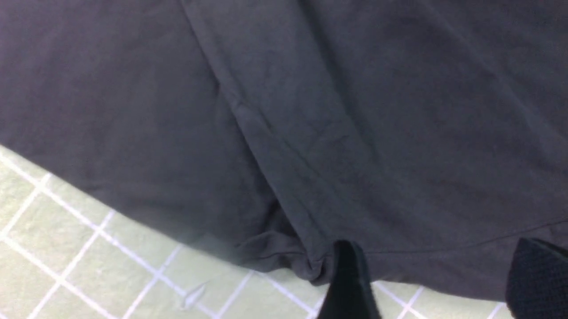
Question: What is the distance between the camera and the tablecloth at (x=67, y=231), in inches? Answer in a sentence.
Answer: Seen from the camera, the tablecloth at (x=67, y=231) lies at a depth of 10 in.

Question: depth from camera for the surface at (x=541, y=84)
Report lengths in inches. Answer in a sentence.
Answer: The range from the camera to the surface at (x=541, y=84) is 10 in.

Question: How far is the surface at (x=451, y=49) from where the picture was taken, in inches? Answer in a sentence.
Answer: Relative to the camera, the surface at (x=451, y=49) sits at a depth of 10 in.

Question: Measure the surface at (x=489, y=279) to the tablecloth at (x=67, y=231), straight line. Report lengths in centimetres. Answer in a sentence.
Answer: The distance separating the surface at (x=489, y=279) and the tablecloth at (x=67, y=231) is roughly 27 cm.

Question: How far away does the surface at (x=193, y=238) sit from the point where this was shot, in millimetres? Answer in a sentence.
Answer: The surface at (x=193, y=238) lies at roughly 260 mm from the camera.

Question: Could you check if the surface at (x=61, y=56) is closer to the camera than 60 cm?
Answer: yes

